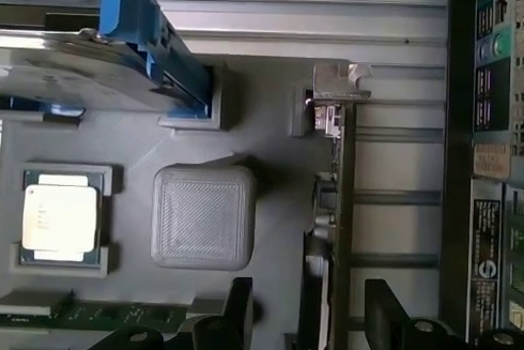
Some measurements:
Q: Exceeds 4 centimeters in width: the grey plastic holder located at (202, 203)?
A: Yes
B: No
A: B
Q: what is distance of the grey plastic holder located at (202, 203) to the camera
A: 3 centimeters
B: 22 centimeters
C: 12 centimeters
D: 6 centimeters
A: C
